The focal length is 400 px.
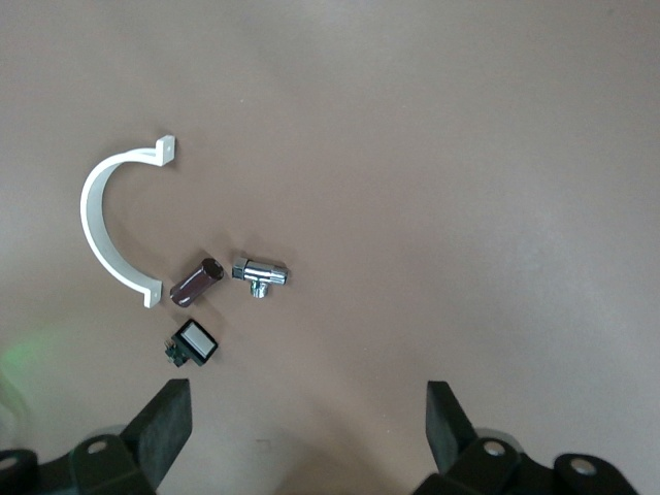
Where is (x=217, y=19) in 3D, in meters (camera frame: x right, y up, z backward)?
(-0.106, 0.212, -0.361)

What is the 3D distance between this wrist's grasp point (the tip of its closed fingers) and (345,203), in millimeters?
268

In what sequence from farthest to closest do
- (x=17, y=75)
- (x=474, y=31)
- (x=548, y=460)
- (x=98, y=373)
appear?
1. (x=98, y=373)
2. (x=548, y=460)
3. (x=17, y=75)
4. (x=474, y=31)

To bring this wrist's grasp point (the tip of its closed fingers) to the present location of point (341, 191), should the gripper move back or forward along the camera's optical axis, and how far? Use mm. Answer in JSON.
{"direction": "forward", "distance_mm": 238}

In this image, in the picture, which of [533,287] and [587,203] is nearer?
[587,203]

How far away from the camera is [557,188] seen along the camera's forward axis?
37.1cm

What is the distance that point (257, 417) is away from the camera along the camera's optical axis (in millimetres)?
535

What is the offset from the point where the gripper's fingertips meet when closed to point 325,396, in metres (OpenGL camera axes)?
(0.000, -0.120, -0.339)

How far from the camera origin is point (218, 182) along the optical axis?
419 mm

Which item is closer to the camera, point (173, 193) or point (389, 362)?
point (173, 193)

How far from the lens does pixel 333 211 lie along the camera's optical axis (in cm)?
41.2

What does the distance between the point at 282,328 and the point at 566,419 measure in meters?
0.350

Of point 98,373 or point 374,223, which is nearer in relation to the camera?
point 374,223

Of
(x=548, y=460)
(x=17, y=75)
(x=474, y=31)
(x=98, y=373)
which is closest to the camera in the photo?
(x=474, y=31)

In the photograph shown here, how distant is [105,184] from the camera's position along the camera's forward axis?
43.9 cm

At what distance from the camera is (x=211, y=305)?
47.8 cm

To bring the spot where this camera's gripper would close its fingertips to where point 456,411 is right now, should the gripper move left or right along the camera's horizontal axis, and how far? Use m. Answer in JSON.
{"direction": "right", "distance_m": 0.049}

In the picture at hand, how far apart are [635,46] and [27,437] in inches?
35.84

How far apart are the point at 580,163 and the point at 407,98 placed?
0.167 meters

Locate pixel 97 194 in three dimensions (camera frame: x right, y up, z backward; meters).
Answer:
(-0.259, 0.063, -0.437)

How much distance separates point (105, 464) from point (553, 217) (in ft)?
1.307

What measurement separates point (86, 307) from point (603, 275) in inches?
23.63

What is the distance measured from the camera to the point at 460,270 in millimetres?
415

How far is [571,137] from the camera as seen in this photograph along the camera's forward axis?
1.158ft

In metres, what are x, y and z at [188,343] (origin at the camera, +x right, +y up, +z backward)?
(-0.170, -0.108, -0.467)

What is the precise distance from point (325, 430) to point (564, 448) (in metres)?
0.294

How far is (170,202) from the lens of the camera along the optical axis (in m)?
0.436
